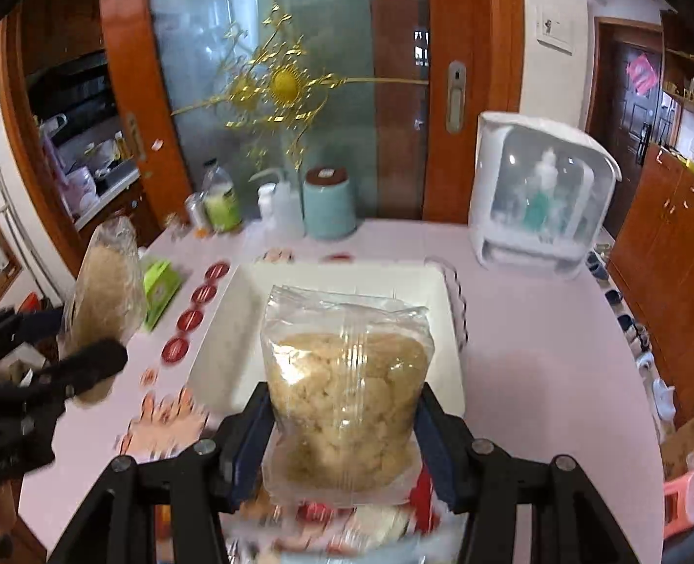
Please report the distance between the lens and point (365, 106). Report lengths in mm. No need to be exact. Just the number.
564
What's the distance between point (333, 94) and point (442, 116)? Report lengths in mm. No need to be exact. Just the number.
231
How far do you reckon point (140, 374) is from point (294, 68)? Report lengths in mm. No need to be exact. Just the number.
661
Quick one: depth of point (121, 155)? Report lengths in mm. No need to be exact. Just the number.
1277
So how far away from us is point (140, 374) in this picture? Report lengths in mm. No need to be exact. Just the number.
406
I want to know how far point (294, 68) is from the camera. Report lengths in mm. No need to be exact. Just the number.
503
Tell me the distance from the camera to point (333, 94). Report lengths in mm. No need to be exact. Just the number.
544
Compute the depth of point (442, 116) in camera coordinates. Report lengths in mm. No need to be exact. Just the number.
536
